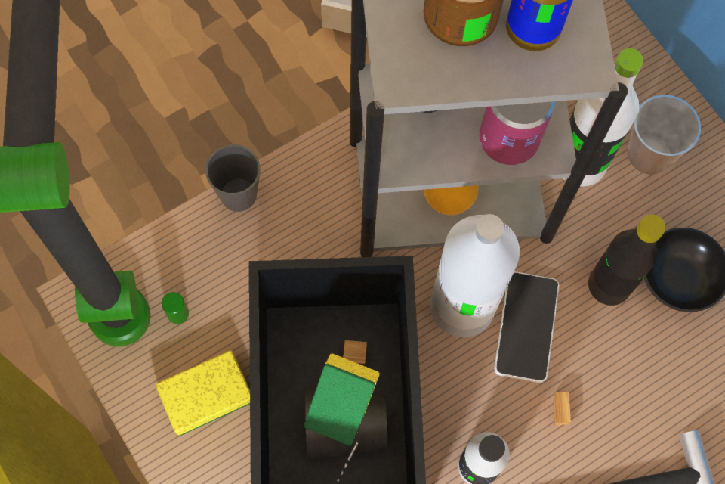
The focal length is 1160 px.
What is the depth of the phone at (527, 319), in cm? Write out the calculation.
True size ≈ 14.5 cm
Endpoints: (519, 379), (534, 275)
Size in pixels = √((534 − 519)² + (379 − 275)²) = 105 px
Depth = focal length × true size ÷ size in pixels = 1160 × 14.5 ÷ 105 = 160.2 cm
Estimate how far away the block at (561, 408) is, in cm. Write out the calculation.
True size ≈ 4.2 cm
Endpoints: (560, 392), (562, 424)
Size in pixels = √((562 − 560)² + (424 − 392)²) = 32 px
Depth = focal length × true size ÷ size in pixels = 1160 × 4.2 ÷ 32 = 152.2 cm
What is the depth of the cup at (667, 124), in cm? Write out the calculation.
True size ≈ 10.7 cm
Endpoints: (628, 156), (690, 107)
Size in pixels = √((690 − 628)² + (156 − 107)²) = 79 px
Depth = focal length × true size ÷ size in pixels = 1160 × 10.7 ÷ 79 = 157.1 cm
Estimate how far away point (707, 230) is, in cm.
161.2
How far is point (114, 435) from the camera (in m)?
2.319
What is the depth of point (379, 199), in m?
1.604
